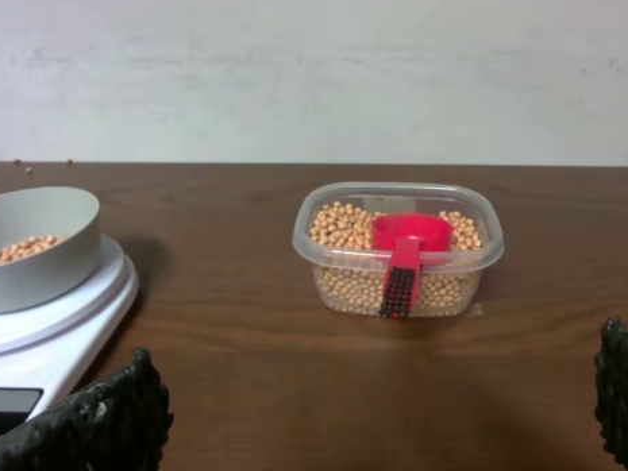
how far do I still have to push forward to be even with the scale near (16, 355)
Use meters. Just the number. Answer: 0.152
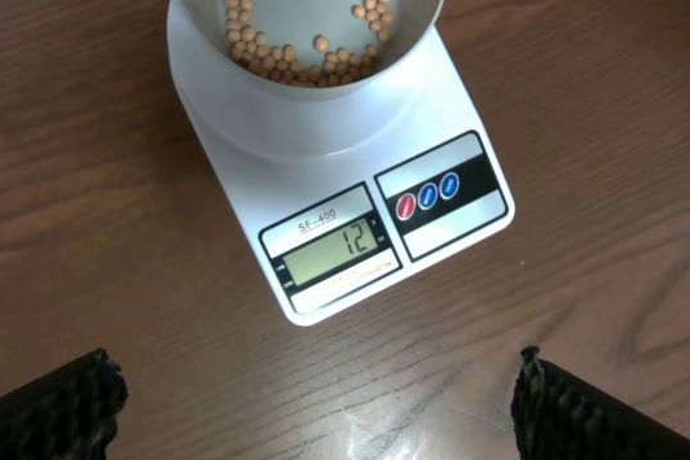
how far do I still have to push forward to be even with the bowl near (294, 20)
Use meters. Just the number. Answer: 0.177
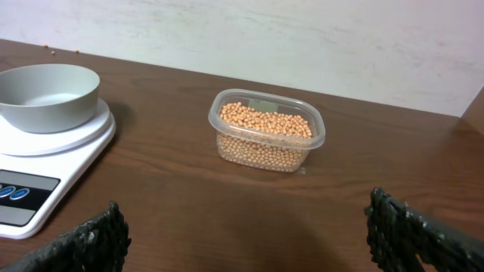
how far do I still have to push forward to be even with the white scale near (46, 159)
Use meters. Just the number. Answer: 0.171
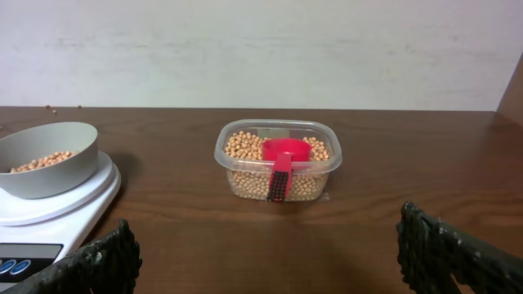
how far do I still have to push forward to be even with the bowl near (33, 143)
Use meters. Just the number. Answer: 0.244
